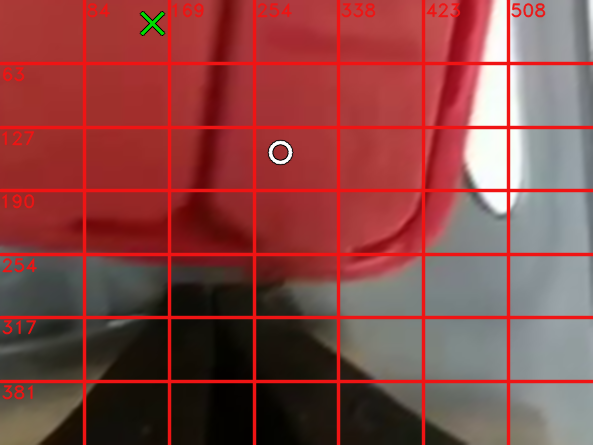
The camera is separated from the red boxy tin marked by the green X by 7.3cm.
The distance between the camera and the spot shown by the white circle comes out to 7.9cm.
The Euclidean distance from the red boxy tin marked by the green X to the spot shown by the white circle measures 1.7cm.
